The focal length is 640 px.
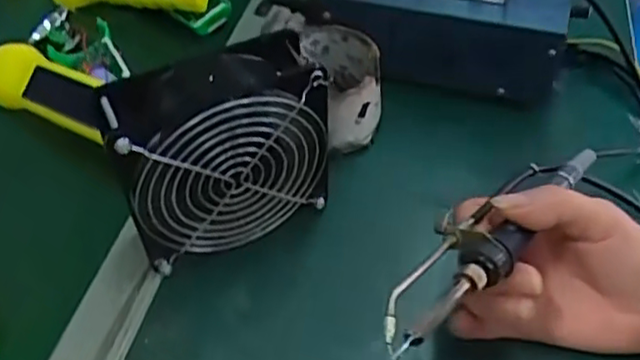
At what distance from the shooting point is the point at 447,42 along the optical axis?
45.0 centimetres

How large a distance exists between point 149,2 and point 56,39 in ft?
0.270

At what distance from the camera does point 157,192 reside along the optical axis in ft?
1.093

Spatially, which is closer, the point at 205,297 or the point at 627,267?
the point at 627,267

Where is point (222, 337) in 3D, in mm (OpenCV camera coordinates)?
(-54, 88, 357)

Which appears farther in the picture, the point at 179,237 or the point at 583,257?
the point at 179,237

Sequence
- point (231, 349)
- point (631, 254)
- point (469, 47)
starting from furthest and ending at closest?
point (469, 47)
point (231, 349)
point (631, 254)

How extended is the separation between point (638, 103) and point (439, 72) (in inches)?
6.20

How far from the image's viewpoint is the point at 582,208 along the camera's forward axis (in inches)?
12.06

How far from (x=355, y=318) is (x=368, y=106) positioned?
0.141 meters

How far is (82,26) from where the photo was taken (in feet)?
1.748

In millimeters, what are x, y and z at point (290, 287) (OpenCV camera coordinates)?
(-17, 64, 378)

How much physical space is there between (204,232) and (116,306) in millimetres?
66

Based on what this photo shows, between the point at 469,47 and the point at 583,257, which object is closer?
the point at 583,257

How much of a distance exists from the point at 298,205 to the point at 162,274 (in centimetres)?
9.2

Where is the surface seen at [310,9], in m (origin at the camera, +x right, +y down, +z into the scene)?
(-0.007, -0.127, 0.478)

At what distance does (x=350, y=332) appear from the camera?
0.374 metres

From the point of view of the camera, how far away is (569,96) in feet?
1.569

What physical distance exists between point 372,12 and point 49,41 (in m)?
0.273

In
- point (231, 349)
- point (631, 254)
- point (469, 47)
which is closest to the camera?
point (631, 254)

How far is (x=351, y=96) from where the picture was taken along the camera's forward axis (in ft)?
1.343

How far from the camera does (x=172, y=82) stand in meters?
0.345

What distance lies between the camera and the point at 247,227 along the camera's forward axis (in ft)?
1.267
